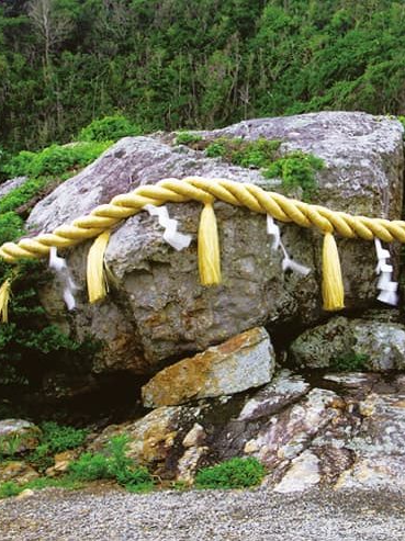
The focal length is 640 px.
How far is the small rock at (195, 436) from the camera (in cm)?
366.0
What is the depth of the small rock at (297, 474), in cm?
314.6
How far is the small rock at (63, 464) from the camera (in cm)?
370.5
